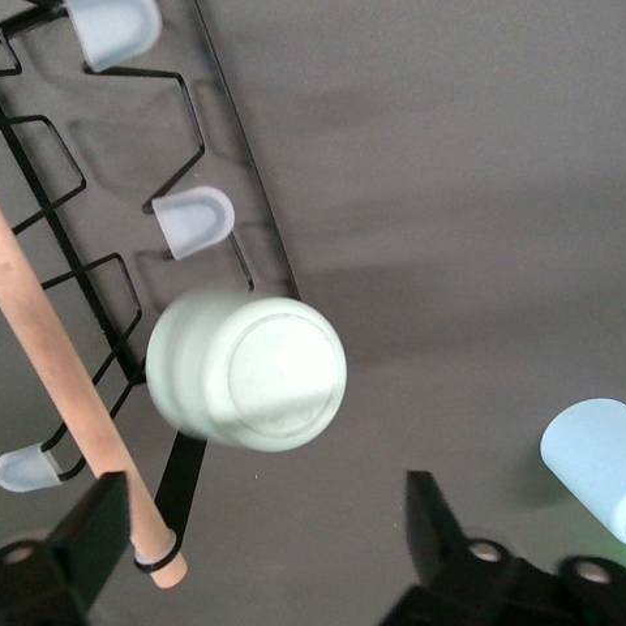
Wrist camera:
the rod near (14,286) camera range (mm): 155
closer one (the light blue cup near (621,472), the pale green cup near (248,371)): pale green cup
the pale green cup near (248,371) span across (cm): 6.0
